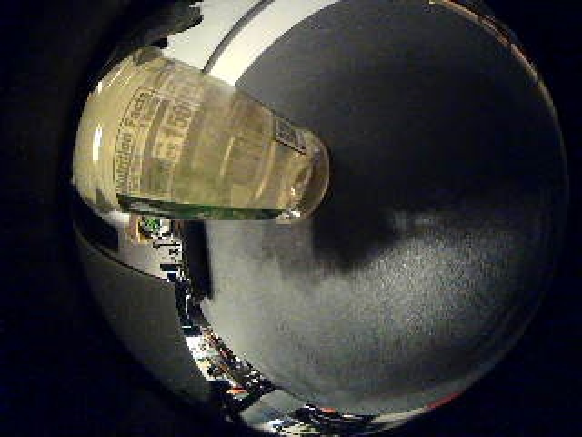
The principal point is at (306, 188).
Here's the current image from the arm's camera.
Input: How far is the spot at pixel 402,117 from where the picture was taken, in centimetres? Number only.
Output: 7.6
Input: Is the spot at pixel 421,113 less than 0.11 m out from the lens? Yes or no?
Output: yes
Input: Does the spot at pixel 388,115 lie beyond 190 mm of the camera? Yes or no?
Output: no
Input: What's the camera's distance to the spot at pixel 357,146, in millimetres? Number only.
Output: 92
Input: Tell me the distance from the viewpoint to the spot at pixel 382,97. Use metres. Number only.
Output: 0.086
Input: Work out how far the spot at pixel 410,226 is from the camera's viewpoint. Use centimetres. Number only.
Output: 6.4
